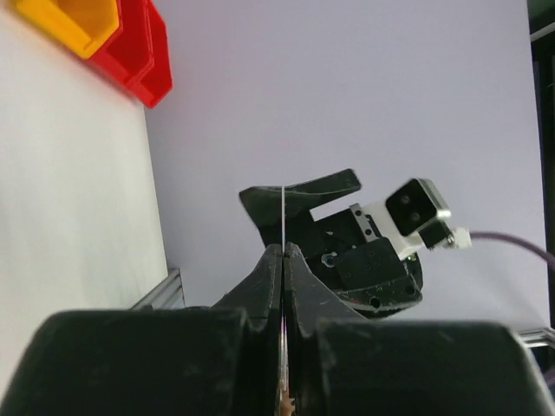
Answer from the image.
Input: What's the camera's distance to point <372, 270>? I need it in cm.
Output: approximately 26.8 centimeters
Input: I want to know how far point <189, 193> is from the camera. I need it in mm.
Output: approximately 831 millimeters
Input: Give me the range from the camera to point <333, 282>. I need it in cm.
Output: approximately 27.6 centimeters
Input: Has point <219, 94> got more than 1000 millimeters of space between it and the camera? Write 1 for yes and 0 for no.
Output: 0
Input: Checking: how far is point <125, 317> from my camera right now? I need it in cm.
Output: approximately 3.4 centimeters
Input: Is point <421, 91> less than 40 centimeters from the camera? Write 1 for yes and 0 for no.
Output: 0
